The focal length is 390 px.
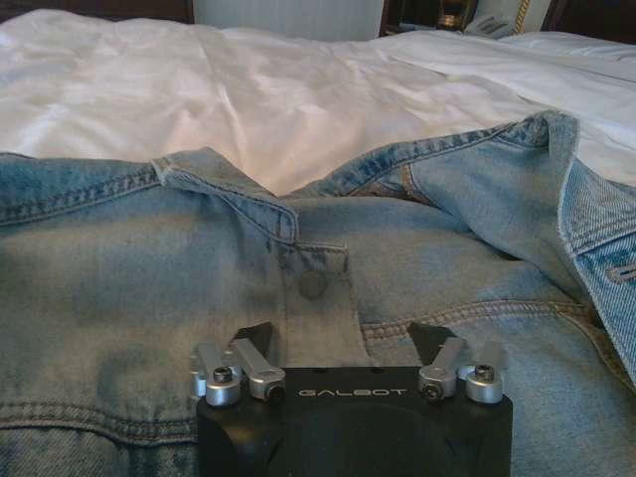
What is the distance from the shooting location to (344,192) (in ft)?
1.194

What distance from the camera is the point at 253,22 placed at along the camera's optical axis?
9.923ft

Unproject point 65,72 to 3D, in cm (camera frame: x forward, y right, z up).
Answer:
(64.9, -42.3, 28.5)

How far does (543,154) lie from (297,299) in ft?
0.641

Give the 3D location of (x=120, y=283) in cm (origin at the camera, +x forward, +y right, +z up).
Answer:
(20.9, -10.6, -2.2)

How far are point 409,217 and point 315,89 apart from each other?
0.398 metres

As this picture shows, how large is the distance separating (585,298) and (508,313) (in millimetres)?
65

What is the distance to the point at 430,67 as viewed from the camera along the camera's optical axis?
105.3 centimetres

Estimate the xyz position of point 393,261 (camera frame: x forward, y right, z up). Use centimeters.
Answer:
(29.4, 5.6, -1.4)

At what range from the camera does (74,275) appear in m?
0.205

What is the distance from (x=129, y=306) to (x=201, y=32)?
1142 mm

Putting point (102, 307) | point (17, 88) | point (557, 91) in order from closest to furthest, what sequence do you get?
1. point (102, 307)
2. point (17, 88)
3. point (557, 91)

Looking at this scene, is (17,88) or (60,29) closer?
(17,88)

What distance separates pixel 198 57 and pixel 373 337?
2.452 feet

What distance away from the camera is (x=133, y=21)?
109.3cm

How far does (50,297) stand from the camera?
19.7 centimetres

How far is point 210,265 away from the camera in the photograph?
224 mm

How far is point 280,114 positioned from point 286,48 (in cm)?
67.3

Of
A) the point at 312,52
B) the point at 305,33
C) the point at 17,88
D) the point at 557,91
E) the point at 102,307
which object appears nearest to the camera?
the point at 102,307

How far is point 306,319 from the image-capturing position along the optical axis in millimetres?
230

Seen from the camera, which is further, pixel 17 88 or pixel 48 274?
pixel 17 88

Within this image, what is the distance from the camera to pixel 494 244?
31.5 centimetres

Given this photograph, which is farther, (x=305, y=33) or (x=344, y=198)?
(x=305, y=33)
